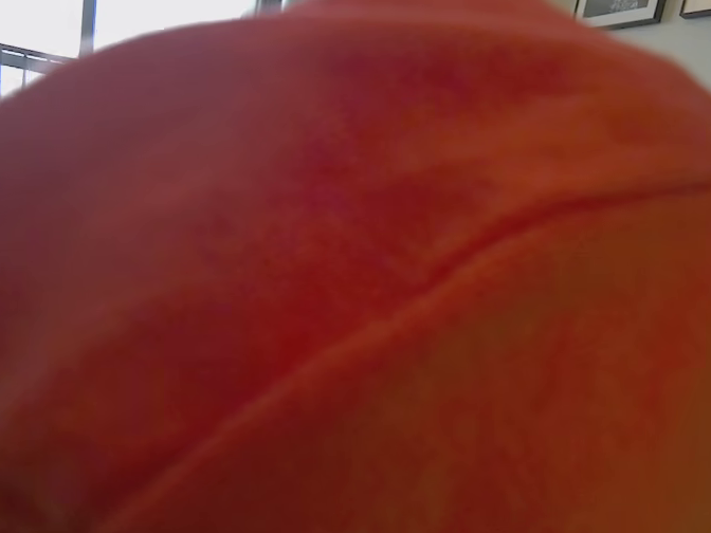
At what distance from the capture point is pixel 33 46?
10.300 ft

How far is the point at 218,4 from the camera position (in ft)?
11.268

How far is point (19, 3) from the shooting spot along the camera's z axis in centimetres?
306.6

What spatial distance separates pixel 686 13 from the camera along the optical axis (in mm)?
1462

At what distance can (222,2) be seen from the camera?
3446mm

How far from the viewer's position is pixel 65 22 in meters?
3.170
